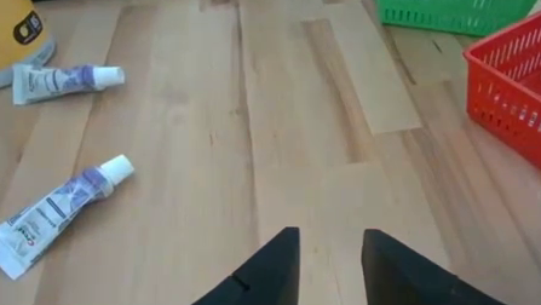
Q: Any idea how far point (436, 191) is from point (177, 283) (centimeters)?
A: roughly 18 cm
Q: Check which of point (136, 98) and point (222, 291) is farther from the camera.
A: point (136, 98)
Q: Calculate the distance from point (490, 28) to point (475, 282). (Unit: centimeters)
A: roughly 25 cm
